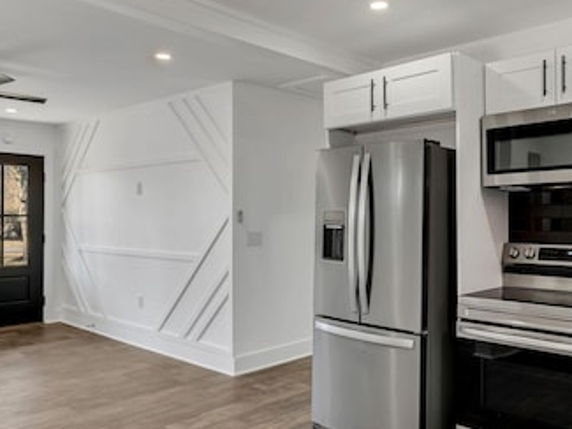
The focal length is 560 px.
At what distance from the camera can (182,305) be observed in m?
5.42

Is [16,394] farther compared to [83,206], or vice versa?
[83,206]

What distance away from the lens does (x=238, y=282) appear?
4.86 m

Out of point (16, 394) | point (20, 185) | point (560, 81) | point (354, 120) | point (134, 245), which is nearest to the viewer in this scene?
point (560, 81)

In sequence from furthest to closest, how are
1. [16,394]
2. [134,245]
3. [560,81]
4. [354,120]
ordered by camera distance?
1. [134,245]
2. [16,394]
3. [354,120]
4. [560,81]

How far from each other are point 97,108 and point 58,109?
0.48 metres

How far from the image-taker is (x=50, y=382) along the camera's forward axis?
4.64 meters

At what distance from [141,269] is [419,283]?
150 inches

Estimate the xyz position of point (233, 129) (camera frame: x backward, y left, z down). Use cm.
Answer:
(-488, 44, -71)

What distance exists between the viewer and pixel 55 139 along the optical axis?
24.7ft

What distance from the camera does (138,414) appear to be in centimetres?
384

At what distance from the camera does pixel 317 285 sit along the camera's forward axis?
344 centimetres

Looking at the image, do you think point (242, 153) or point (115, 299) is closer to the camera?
point (242, 153)

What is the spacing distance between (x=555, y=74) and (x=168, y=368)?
3879mm

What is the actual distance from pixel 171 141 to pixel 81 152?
6.38 ft

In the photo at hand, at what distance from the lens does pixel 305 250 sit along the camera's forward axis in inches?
213

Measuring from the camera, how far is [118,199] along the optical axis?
6378mm

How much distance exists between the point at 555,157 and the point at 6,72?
4.25 metres

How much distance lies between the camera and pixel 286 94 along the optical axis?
5.31 m

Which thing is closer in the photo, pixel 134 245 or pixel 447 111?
pixel 447 111

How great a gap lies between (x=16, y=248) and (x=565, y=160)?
6.48 meters

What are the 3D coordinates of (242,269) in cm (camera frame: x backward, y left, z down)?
(-489, 38, 49)

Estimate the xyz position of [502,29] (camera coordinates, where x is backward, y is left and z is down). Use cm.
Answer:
(-368, -140, -118)
